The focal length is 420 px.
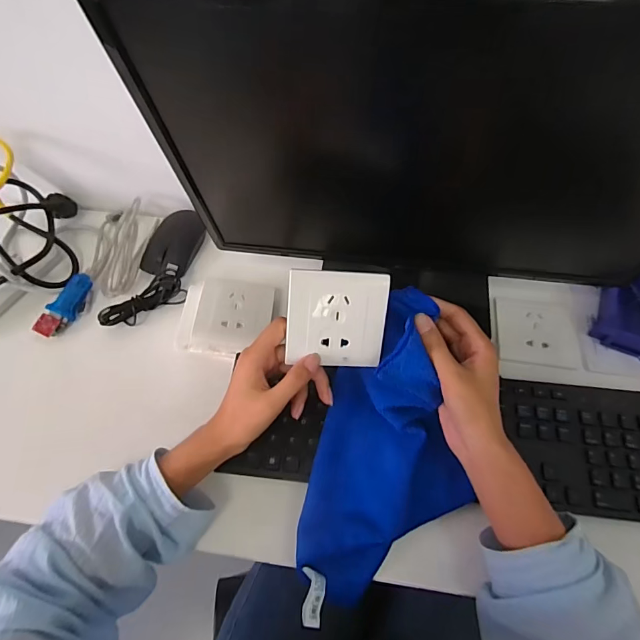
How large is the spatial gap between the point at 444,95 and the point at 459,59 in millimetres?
42

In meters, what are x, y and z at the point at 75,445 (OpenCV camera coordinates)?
(-0.276, 0.142, 0.476)

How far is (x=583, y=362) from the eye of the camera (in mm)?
475

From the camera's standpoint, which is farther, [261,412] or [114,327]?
[114,327]

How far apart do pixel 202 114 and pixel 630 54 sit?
1.565 ft

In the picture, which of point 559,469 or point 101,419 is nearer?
point 559,469

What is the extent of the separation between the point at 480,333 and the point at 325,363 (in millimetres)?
139

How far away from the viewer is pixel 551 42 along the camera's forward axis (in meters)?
0.478

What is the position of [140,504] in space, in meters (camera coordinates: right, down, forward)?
(-0.149, 0.153, 0.349)

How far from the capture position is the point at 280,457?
0.413m

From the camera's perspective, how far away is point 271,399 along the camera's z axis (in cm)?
35.2

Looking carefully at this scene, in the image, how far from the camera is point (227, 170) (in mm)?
561

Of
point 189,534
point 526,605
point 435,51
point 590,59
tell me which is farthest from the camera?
point 435,51

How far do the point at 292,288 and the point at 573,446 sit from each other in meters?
0.316

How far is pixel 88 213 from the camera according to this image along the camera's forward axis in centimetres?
59.9

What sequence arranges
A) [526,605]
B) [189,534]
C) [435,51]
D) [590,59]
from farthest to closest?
[435,51] → [590,59] → [189,534] → [526,605]

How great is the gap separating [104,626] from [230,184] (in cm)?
49.5

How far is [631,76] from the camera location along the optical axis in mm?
441

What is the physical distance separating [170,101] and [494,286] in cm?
45.5

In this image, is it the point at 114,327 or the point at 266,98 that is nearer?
the point at 114,327

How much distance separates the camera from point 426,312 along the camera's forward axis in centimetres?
37.5

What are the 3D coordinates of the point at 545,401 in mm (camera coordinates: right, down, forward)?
(233, 85, 435)

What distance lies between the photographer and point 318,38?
0.540m
